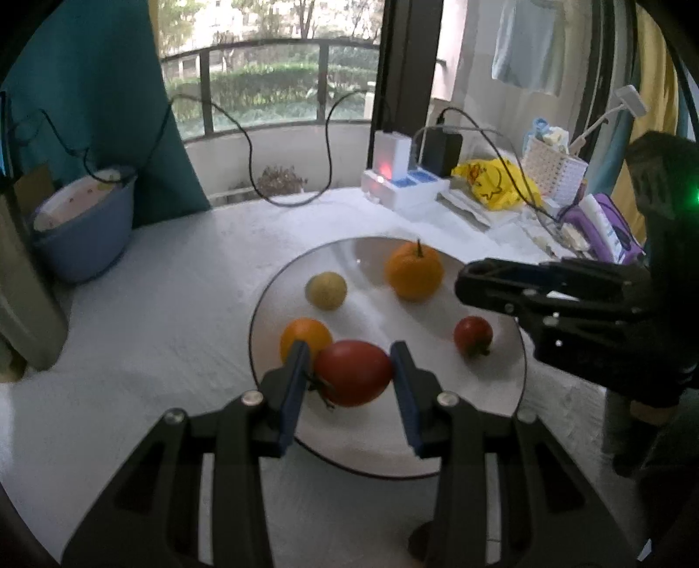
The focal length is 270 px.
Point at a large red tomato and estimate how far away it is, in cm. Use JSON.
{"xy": [353, 372], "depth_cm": 10.3}
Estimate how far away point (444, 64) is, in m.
1.319
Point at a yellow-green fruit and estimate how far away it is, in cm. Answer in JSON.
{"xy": [325, 290], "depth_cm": 17.6}
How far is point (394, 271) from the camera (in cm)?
18.6
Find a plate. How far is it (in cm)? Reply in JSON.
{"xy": [466, 386], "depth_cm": 14.9}
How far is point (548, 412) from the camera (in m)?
0.135
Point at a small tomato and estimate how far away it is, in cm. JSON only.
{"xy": [473, 335], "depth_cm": 15.2}
